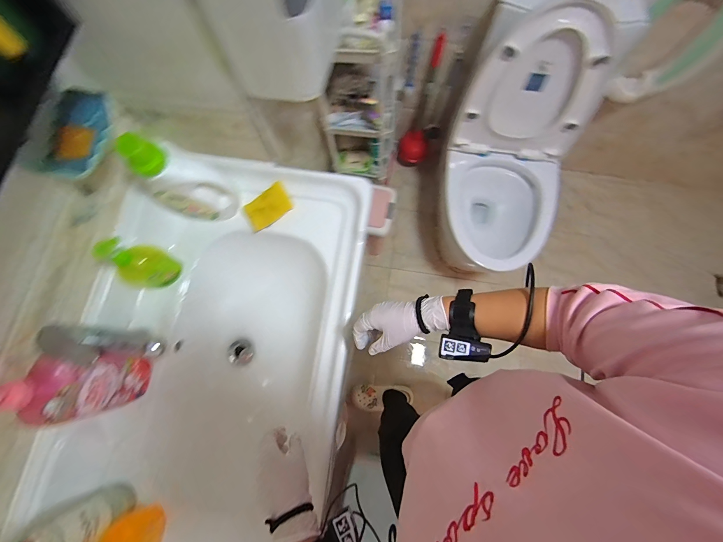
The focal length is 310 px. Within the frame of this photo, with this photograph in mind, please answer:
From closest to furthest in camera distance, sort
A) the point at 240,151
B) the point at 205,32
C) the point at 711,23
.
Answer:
the point at 205,32, the point at 240,151, the point at 711,23

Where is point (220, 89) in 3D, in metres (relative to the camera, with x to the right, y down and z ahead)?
(-0.223, -0.289, 0.491)

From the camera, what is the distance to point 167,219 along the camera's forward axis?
687 mm

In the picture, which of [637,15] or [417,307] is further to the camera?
[637,15]

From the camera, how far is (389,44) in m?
0.671

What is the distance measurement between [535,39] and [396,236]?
84.1 centimetres

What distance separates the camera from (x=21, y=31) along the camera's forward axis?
1.113ft

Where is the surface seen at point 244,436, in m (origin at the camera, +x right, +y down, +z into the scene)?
(-0.269, 0.382, 0.716)

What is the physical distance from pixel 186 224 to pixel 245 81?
375 millimetres

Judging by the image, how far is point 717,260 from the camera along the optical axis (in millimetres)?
1429

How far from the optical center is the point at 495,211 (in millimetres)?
1282

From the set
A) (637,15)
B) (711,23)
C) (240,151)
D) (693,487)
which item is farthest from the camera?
(711,23)

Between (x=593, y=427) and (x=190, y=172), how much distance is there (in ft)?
2.175

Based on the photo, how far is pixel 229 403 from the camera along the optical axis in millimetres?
720

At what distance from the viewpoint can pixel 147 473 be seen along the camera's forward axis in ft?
1.881

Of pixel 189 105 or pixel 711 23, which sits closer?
pixel 189 105

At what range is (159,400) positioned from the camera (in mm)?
618

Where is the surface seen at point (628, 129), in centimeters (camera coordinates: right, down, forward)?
(106.0, -56.1, 122.9)

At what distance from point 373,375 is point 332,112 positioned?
3.295 feet

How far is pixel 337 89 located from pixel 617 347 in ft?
3.084

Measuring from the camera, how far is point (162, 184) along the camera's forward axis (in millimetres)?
552

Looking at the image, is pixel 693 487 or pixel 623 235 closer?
pixel 693 487

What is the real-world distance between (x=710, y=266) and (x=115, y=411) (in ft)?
7.389
